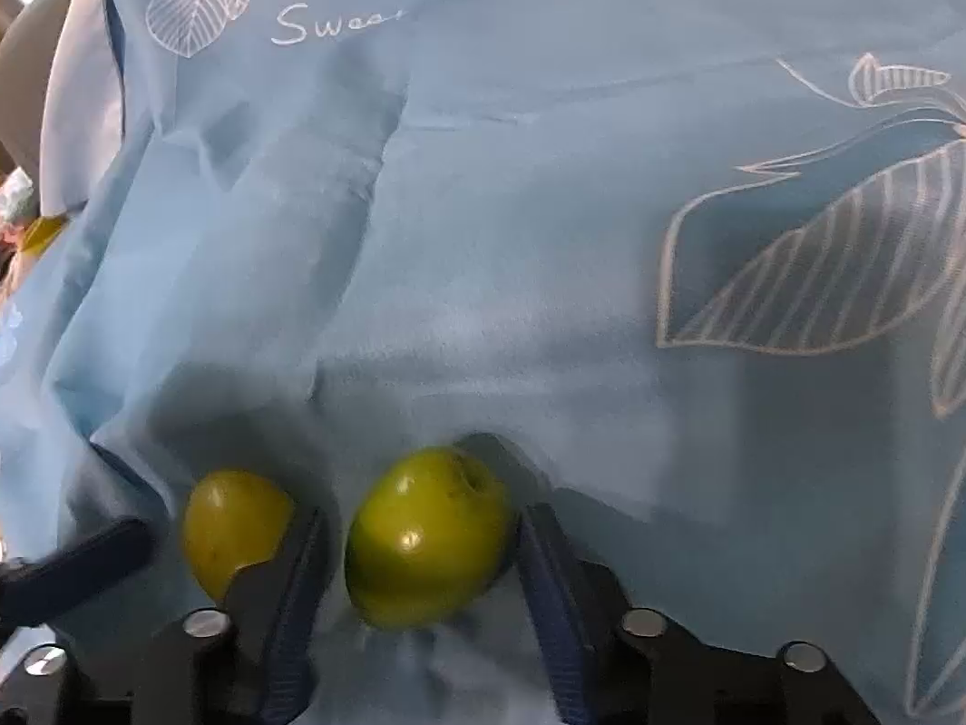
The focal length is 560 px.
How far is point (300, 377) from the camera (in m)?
0.141
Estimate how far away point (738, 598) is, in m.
0.093
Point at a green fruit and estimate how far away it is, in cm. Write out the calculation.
Position in the image: (431, 531)
Edge pixels: (372, 489), (476, 594)
Apparent span = √((476 − 372)² + (594 − 489)²) = 148 px
Actual span ≈ 3.1 cm
Depth = focal length × actual span / apparent span = 560 × 3.1 / 148 = 11.7 cm
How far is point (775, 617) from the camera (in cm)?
8.7
